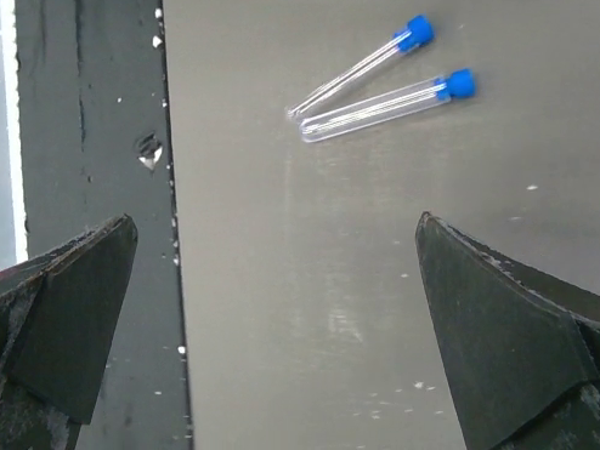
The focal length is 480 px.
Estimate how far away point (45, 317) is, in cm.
9.3
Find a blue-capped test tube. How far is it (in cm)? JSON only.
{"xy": [415, 34], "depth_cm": 22.6}
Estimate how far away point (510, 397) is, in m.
0.089
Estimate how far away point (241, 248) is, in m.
0.269
